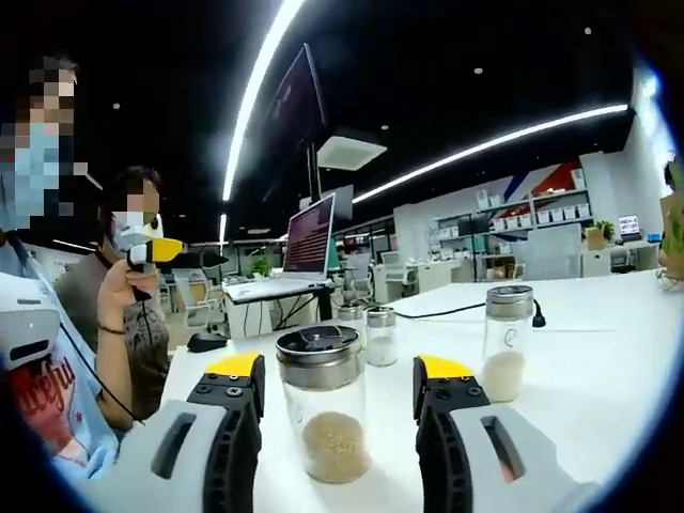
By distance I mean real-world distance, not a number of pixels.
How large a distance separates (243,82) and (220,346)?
7.784ft

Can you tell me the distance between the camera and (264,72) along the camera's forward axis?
1.329 meters

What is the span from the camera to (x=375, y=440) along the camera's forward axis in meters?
0.155

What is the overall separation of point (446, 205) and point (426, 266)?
2450mm

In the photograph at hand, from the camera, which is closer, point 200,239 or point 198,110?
point 198,110

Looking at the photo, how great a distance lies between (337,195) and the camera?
2024mm

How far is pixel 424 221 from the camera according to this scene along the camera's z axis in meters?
5.262

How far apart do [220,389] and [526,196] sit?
5589 mm

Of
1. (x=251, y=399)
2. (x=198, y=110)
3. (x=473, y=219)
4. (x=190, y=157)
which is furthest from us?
(x=473, y=219)

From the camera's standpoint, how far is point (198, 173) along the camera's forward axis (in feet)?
10.295

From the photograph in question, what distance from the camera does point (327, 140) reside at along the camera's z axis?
8.841 ft

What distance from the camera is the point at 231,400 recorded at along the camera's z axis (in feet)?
0.210

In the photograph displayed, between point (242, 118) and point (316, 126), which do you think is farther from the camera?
point (242, 118)

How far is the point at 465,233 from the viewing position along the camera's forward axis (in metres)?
3.431

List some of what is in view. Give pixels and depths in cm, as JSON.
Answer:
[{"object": "seasoning bottle", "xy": [324, 404], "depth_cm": 10.9}]

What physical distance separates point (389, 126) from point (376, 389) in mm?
3188

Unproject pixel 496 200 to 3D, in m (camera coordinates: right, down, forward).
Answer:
(3.612, -1.279, 4.179)

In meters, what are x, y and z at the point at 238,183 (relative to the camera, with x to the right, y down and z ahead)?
(-1.950, -1.395, 3.869)
